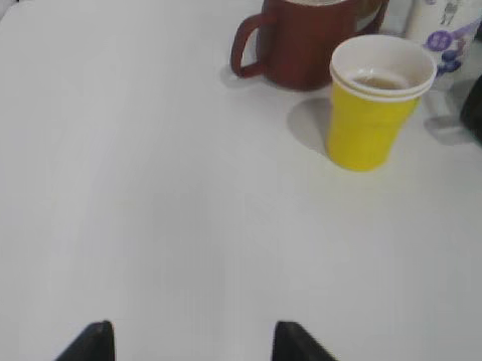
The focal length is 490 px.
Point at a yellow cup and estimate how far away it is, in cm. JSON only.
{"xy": [373, 115], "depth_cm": 35.1}
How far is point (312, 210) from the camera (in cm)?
37.3
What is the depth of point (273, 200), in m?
0.382
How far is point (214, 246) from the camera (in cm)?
35.4
